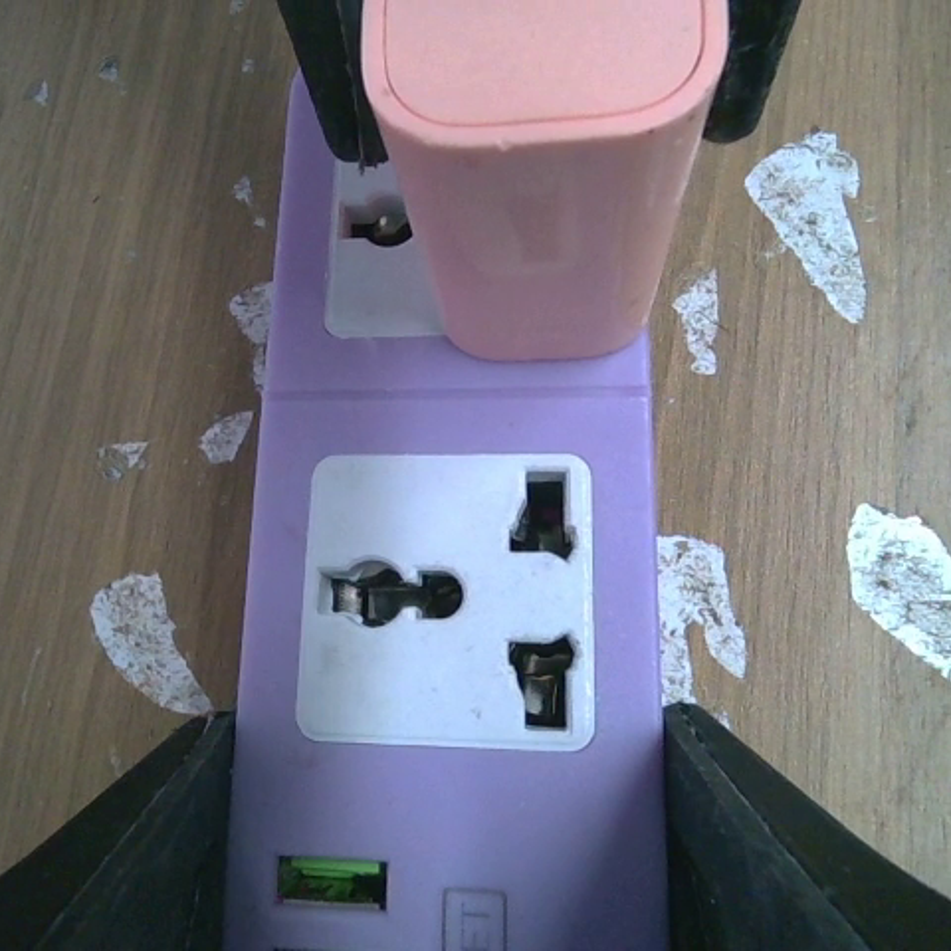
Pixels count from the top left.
Please determine the vector pointing from the gripper's fingertips to the pink plug, with components in m along the camera axes (x right, y down, z forward). (0.007, -0.061, -0.039)
Position of the purple power strip w.r.t. the fingertips, camera axes x right, y down, z forward, in m. (0.007, 0.005, -0.013)
Give the coordinates of the socket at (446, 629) relative to where the fingertips meet when the gripper is closed, in m, camera axes x right, y down, z forward. (0.000, -0.018, -0.007)
